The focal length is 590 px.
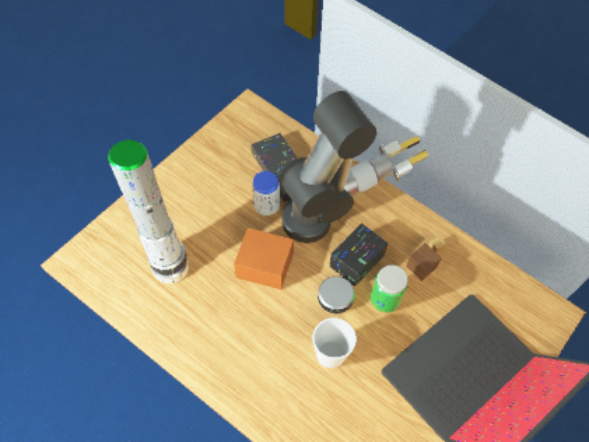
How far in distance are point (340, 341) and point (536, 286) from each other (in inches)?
20.12

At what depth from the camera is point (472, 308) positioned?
135.8cm

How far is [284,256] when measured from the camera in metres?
1.357

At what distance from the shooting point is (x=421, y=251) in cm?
139.0

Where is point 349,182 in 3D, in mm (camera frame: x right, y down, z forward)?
(131, -90, 1424)

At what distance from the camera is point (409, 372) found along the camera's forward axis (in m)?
1.273

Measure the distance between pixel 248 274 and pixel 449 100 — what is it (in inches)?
31.76

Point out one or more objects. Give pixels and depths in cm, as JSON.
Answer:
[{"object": "jar", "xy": [389, 288], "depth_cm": 127.1}, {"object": "box", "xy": [357, 253], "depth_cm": 136.9}, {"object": "can", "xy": [135, 172], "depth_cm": 105.5}]

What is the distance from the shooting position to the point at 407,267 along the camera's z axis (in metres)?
1.425

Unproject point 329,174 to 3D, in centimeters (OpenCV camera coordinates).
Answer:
(7.7, -9.9, 129.3)

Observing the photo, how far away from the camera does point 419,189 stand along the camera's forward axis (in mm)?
2099

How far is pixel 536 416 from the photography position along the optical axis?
42.99 inches

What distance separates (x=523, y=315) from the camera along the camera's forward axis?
1.362 metres

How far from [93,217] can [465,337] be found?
5.578ft
